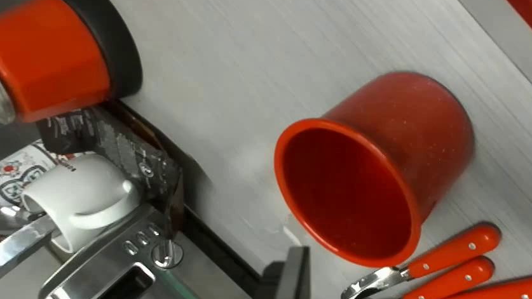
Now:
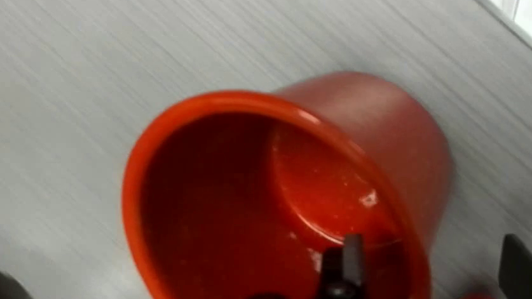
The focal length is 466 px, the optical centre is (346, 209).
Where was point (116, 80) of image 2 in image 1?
[265, 48]
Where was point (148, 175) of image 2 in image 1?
[288, 151]
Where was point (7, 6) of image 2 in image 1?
out of view
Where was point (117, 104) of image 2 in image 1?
[265, 63]
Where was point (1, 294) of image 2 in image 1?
[186, 168]
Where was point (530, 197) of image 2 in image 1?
[524, 172]
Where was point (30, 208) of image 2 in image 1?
[206, 116]
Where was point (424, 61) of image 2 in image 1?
[462, 76]
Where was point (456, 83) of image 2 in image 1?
[482, 93]
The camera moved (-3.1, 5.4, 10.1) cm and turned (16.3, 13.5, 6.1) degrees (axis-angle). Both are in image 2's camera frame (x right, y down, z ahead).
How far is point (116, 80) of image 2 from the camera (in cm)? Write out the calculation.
Same point in image 1: (265, 48)
Lens distortion: small
With the camera's turn undone = (265, 48) rotated by (-16.3, -13.5, -6.1) degrees = (142, 196)
Shift in y = 196 - 80 = 116 px
Pixels from centre = 196 - 209 = -13 px
Depth = (focal length · move down - pixels from centre · move ahead) / shift = (466 · 5.4 - (-13) · 10.1) / 116 = (2516.4 - (-131.3)) / 116 = 2647.7 / 116 = 22.8 cm
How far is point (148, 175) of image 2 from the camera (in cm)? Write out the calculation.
Same point in image 1: (288, 151)
Lens distortion: small
With the camera's turn undone = (288, 151) rotated by (-16.3, -13.5, -6.1) degrees = (170, 299)
Shift in y = 299 - 175 = 124 px
Pixels from centre = 299 - 209 = 90 px
Depth = (focal length · move down - pixels from centre · move ahead) / shift = (466 · 5.4 - 90 · 10.1) / 124 = (2516.4 - 909) / 124 = 1607.4 / 124 = 13.0 cm
